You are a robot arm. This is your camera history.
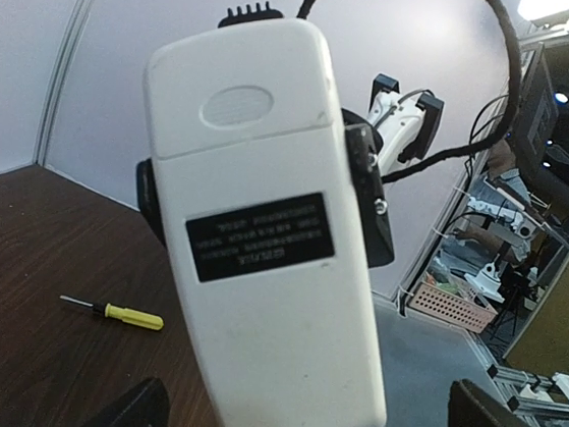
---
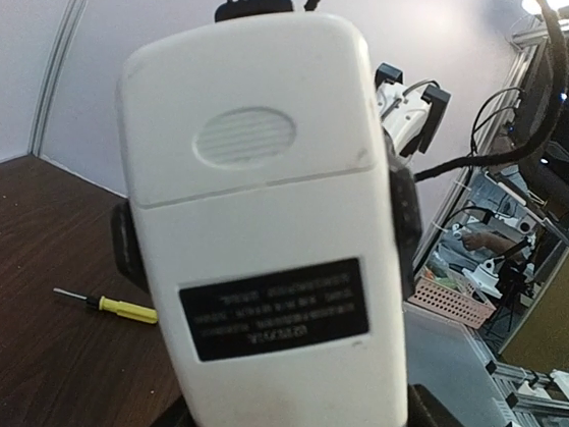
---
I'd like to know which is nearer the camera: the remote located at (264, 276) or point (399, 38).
The remote located at (264, 276).
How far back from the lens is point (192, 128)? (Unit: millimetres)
63 millimetres.
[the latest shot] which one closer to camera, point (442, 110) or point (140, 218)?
Point (140, 218).
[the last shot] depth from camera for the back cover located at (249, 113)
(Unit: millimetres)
63 millimetres.
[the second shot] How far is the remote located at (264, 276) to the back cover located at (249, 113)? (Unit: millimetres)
31 millimetres.
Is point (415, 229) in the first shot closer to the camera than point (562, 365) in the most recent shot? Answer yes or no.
Yes.
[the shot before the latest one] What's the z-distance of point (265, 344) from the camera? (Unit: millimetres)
88 millimetres.
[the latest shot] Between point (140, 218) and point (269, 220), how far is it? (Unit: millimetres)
26 millimetres.
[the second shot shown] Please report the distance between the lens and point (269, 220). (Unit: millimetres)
64 millimetres.
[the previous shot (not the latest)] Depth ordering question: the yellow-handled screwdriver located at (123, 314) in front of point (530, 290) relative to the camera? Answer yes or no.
Yes.
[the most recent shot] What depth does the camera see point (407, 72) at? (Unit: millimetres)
671 millimetres.
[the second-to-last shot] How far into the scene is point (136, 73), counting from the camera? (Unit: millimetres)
715 millimetres.
